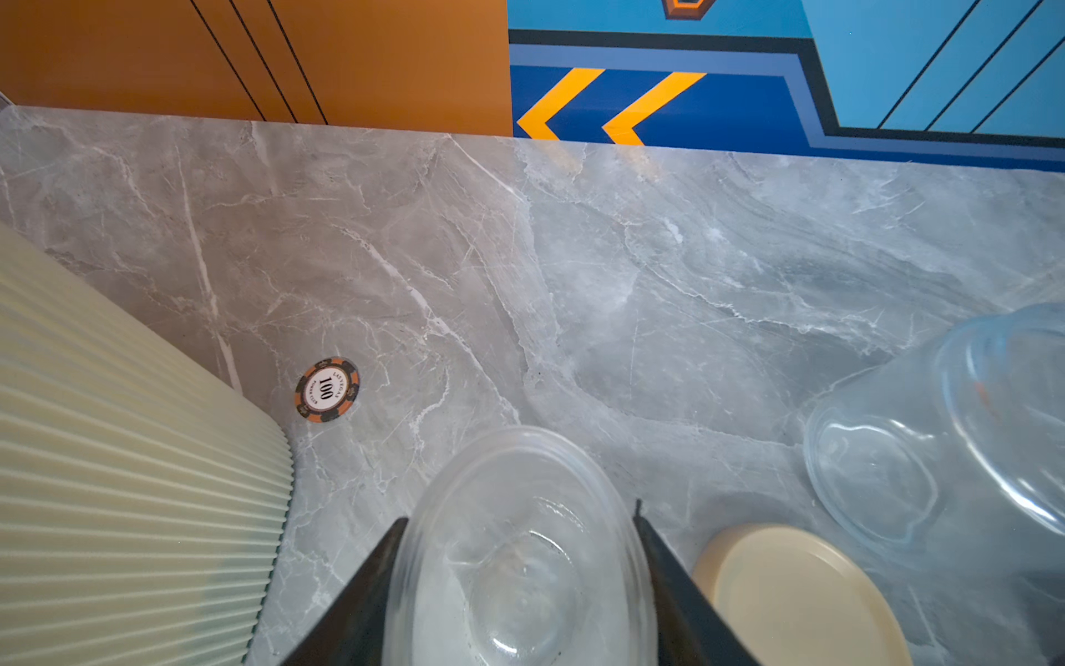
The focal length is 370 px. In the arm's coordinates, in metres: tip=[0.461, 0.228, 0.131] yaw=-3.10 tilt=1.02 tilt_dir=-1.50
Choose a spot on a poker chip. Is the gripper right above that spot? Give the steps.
Poker chip: pixel (326, 388)
Spot straight below the gripper: (532, 557)
Error right in the image: about -0.134 m
Error up in the image: about 0.087 m
Image right, in the arm's axes = (cos(yaw), sin(yaw)) = (cos(-3.10), sin(-3.10)) = (-0.999, -0.042)
Image up, in the arm's axes = (-sin(yaw), cos(yaw)) = (0.042, -0.999)
Move = error right * image right + error up * image up = -0.134 * (-0.999, -0.042) + 0.087 * (0.042, -0.999) = (0.138, -0.081) m
New position = tip + move = (0.461, 0.228) + (0.138, -0.081) = (0.599, 0.147) m
Length of the move = sqrt(0.138^2 + (-0.081)^2) = 0.160 m
Lined up (within 0.02 m)? 0.160 >= 0.02, so no
